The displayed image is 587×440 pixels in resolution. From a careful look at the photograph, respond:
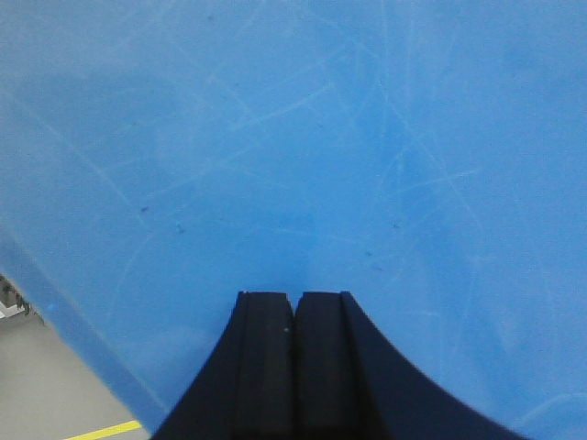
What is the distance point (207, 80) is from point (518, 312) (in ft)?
0.43

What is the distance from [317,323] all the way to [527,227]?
0.10 m

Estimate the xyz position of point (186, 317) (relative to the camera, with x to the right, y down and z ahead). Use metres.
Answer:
(-0.033, 0.035, 0.141)

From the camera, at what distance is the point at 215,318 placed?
0.467ft

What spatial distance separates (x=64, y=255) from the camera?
135 mm

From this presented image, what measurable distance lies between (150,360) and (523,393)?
133 mm

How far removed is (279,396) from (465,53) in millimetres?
120

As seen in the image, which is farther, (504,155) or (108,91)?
(504,155)

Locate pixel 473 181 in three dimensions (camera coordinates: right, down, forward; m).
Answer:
(0.060, -0.008, 0.152)

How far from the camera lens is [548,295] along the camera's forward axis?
16.2cm

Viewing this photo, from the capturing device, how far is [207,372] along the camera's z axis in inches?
3.20

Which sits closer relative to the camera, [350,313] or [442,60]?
[350,313]

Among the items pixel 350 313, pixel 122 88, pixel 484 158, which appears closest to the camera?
pixel 350 313

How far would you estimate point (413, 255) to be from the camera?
15.1 cm

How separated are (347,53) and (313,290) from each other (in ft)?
0.24

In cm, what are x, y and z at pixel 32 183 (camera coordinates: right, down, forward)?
(-7.5, -0.6, 13.2)

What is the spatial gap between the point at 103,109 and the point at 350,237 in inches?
3.30

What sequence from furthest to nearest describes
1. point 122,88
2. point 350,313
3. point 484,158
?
1. point 484,158
2. point 122,88
3. point 350,313

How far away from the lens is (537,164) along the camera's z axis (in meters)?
0.15

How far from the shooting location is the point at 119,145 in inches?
5.25

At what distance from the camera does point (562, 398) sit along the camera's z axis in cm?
17.2

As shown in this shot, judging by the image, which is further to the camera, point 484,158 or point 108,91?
point 484,158

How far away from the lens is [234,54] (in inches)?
5.30
